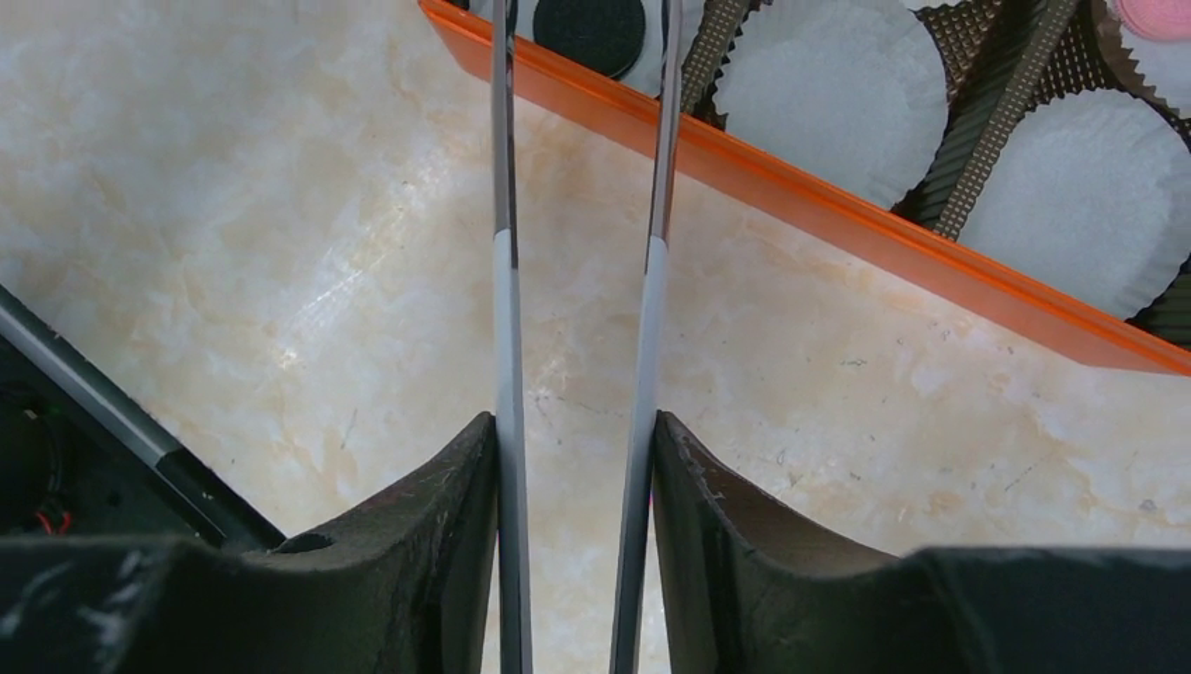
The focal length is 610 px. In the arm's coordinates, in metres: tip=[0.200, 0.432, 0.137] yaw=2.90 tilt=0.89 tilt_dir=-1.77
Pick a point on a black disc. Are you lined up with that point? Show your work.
Black disc: pixel (589, 28)
Going straight down, the gripper lands at: (600, 393)
Offset right in the picture ≈ -0.004 m
Offset up in the picture ≈ 0.150 m
Picture right, in the arm's axes = (cos(yaw), sin(yaw)) = (cos(2.90), sin(2.90)) = (-0.971, 0.239)
Picture up, in the arm's axes = (-sin(yaw), cos(yaw)) = (-0.239, -0.971)
Move = offset right * picture right + offset up * picture up = -0.004 * (-0.971, 0.239) + 0.150 * (-0.239, -0.971) = (-0.032, -0.147) m
Goal = tip + move = (0.200, 0.432) + (-0.032, -0.147) = (0.168, 0.285) m
Distance to move = sqrt((-0.032)^2 + (-0.147)^2) = 0.150 m
Lined up (within 0.02 m)? 0.150 >= 0.02, so no
